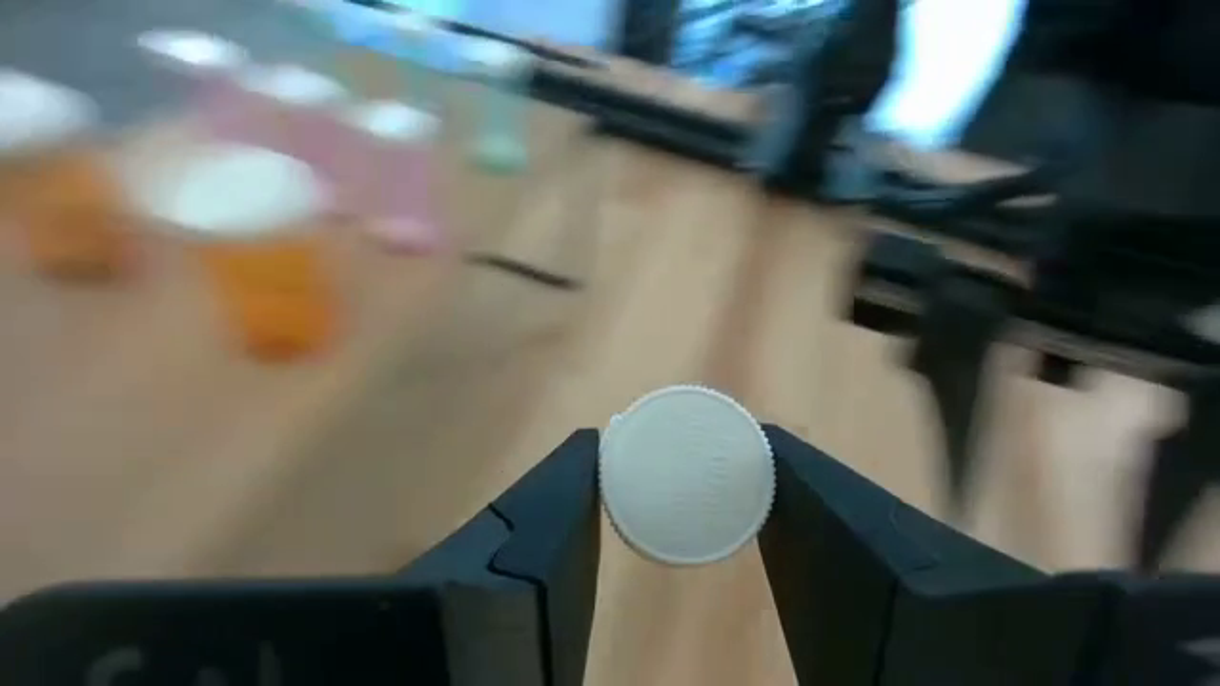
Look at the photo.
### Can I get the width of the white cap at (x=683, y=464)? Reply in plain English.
To grasp the white cap at (x=683, y=464), the gripper must open about 1.0 inches.

